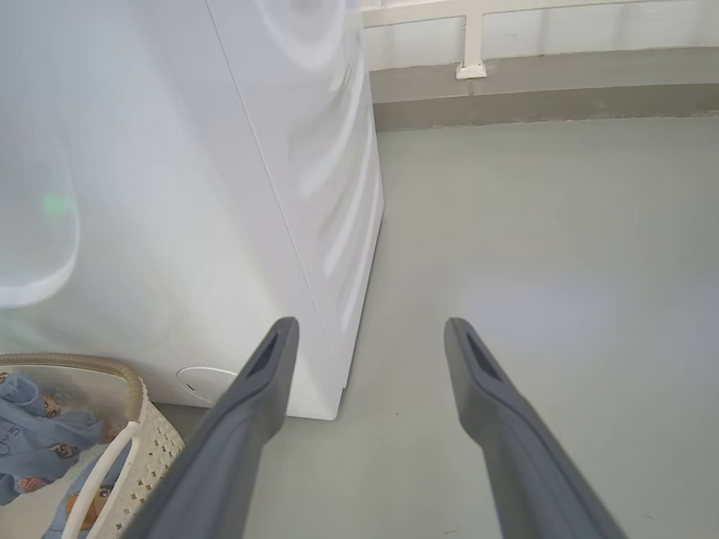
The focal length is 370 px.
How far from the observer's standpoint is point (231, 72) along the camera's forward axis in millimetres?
190

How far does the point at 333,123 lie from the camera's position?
361 millimetres

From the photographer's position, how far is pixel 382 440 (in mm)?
388

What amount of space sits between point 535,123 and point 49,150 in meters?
0.896

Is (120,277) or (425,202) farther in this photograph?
(425,202)

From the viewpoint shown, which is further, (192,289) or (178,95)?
(192,289)

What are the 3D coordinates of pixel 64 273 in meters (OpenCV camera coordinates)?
(-0.225, 0.003, 0.275)

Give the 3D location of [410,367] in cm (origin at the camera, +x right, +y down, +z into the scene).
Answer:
(6.2, 11.9, 44.6)

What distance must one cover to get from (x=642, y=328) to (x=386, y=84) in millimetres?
793

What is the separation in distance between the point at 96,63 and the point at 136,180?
0.058 meters

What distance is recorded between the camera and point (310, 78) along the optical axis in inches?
11.62

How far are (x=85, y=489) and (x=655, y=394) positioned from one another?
0.519m

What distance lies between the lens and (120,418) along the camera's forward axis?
411 mm

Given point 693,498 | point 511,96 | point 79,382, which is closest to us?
point 693,498

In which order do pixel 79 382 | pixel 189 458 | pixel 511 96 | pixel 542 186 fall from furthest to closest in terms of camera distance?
pixel 511 96 → pixel 542 186 → pixel 79 382 → pixel 189 458

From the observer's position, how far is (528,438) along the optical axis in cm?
6.6

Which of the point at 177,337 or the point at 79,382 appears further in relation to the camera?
the point at 79,382

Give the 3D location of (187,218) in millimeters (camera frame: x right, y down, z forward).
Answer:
(-95, -28, 204)

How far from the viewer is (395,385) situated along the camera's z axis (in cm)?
43.3

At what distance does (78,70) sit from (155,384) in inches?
13.09

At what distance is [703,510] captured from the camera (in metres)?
0.297

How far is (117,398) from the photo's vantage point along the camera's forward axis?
0.388 m

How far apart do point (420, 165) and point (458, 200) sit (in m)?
0.150
